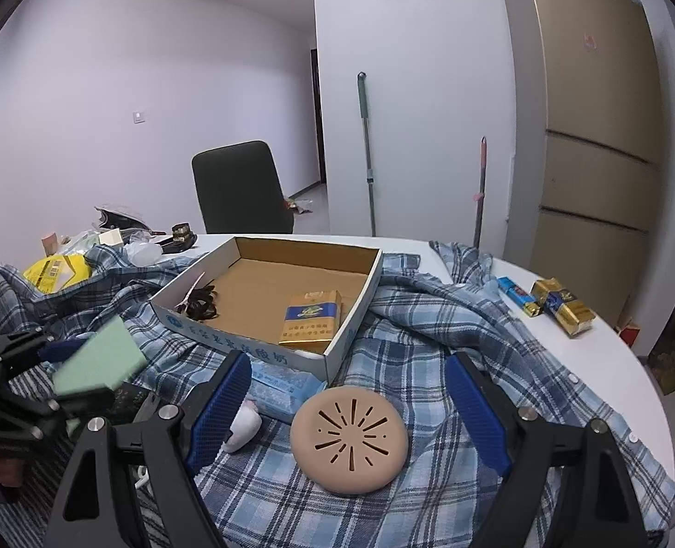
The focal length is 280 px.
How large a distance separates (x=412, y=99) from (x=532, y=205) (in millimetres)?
728

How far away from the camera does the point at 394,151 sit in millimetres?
1261

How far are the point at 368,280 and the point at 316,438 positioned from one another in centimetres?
16.9

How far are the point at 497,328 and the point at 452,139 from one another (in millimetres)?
1204

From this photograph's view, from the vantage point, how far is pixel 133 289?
1.145 feet

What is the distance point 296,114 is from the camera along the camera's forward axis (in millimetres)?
3333

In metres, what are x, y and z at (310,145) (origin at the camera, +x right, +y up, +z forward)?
(-0.395, 1.869, 3.839)

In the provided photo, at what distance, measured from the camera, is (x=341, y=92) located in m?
1.20

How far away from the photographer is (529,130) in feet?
2.54

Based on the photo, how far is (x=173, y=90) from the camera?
1565mm

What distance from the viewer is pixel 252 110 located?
2.51 m

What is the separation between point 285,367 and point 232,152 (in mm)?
1032

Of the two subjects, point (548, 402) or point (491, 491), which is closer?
point (491, 491)

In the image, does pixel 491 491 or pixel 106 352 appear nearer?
pixel 491 491

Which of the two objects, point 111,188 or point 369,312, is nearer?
point 369,312

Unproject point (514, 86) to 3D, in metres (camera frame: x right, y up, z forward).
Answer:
(0.788, 0.849, 0.881)

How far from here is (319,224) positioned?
283.2 cm

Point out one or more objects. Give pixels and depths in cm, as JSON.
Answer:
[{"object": "box", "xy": [263, 293], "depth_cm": 35.6}, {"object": "cloth", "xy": [439, 339], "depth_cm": 23.5}, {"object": "blue tissue pack", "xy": [282, 385], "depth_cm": 20.2}, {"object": "black chair", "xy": [240, 189], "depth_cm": 111.0}, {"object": "white plush toy", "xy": [245, 424], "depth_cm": 16.7}, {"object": "cigarette pack", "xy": [310, 318], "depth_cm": 27.6}]
